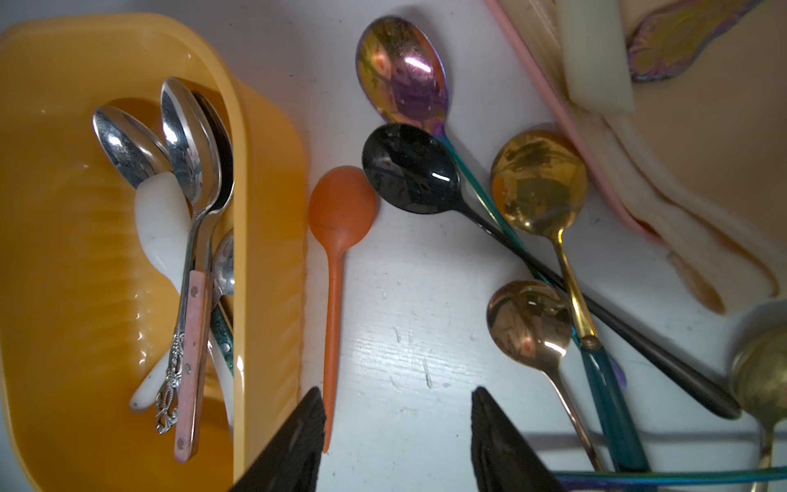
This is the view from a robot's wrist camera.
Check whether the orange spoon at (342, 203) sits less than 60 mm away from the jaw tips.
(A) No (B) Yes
(A) No
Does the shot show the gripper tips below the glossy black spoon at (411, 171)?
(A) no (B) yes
(B) yes
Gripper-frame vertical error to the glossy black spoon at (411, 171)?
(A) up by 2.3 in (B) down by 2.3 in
(A) up by 2.3 in
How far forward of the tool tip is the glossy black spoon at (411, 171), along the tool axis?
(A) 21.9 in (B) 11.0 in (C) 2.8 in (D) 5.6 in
(C) 2.8 in
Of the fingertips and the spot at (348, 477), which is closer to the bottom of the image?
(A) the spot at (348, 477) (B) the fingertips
(A) the spot at (348, 477)
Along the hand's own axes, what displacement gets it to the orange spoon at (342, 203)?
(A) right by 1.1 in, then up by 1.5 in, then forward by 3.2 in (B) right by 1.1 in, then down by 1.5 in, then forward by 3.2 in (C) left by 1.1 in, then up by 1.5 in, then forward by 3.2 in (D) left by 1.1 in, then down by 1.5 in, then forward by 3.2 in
(C) left by 1.1 in, then up by 1.5 in, then forward by 3.2 in
